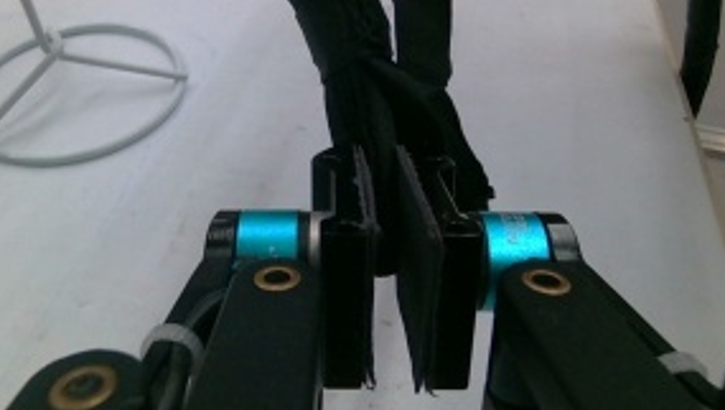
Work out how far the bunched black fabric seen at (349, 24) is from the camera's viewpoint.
Approximately 8.6 cm.

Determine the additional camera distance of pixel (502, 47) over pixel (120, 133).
Approximately 8.0 cm.

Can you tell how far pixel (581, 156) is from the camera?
Approximately 32.2 cm.

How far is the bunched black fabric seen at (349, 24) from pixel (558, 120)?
Approximately 28.3 cm.

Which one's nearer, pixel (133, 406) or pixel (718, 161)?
Pixel (133, 406).

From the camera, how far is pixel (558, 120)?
Approximately 34.1 cm.

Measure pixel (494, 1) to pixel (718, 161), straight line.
Approximately 101.7 cm.

